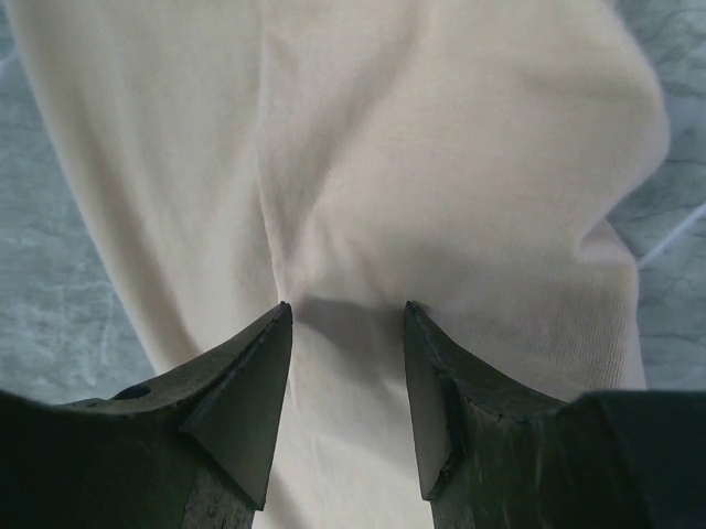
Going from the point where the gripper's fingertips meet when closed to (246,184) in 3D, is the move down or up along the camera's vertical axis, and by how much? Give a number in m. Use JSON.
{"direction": "up", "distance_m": 0.046}

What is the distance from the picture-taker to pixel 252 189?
0.15 m

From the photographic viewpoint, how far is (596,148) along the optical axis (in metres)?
0.12

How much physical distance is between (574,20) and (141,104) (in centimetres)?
14.5

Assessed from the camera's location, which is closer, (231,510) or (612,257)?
(231,510)

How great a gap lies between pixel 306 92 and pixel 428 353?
0.09 m

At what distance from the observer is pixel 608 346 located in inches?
4.99

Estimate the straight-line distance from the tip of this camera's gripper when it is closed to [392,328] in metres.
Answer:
0.02

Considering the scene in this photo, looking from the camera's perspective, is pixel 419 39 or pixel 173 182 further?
pixel 173 182

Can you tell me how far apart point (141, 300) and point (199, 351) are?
3.2 centimetres

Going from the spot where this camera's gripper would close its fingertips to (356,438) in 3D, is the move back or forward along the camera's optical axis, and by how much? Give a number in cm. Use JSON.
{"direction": "forward", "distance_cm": 2.1}

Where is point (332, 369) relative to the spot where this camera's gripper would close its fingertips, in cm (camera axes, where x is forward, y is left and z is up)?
(2.1, 0.6, -2.4)

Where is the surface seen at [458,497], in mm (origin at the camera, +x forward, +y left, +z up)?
(67, -15, -37)

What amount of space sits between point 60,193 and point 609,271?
22.0 cm

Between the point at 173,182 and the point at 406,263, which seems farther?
the point at 173,182

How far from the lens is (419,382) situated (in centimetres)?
10.6

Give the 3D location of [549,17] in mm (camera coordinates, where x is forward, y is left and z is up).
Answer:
(108, -47, 62)

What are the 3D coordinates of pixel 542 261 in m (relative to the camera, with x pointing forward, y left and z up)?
(0.129, -0.054, 0.000)

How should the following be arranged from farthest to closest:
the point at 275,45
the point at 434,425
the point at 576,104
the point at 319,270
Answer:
the point at 319,270 → the point at 275,45 → the point at 576,104 → the point at 434,425

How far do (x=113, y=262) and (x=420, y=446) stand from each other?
15.0 centimetres

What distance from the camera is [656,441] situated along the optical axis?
0.103 feet

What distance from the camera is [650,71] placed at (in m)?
0.10

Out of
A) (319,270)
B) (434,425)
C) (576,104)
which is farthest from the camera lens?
(319,270)

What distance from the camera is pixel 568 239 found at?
12.4 centimetres

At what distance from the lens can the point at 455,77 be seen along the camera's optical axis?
12.3 centimetres

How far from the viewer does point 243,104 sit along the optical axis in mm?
146

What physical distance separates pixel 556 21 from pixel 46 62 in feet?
0.61
